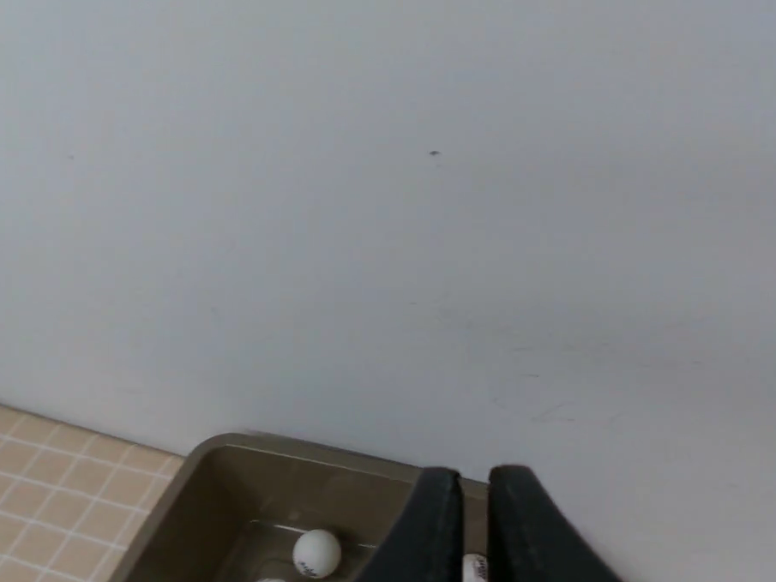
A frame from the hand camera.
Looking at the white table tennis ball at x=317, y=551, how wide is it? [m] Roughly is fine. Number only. 0.04
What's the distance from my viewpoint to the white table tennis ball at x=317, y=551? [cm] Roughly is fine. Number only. 66
